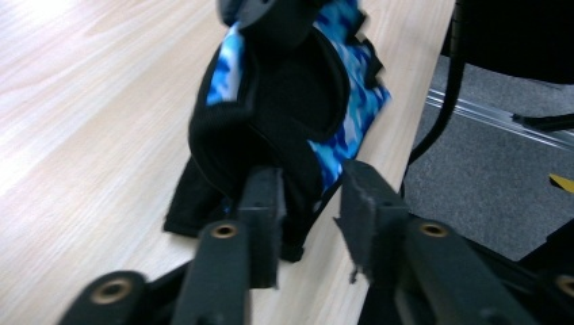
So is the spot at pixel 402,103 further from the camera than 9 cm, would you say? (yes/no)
yes
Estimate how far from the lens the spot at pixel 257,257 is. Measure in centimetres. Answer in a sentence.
The camera sees the spot at pixel 257,257 at a depth of 7 cm.
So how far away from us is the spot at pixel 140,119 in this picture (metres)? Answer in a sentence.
In camera coordinates, the spot at pixel 140,119 has a depth of 0.19 m.
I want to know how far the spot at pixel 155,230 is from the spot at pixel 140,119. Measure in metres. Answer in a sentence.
The segment joining the spot at pixel 155,230 and the spot at pixel 140,119 has a length of 0.08 m.
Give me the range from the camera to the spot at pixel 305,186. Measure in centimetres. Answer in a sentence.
The depth of the spot at pixel 305,186 is 11 cm.
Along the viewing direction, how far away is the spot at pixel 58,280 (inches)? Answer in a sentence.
Measured from the camera, the spot at pixel 58,280 is 5 in away.
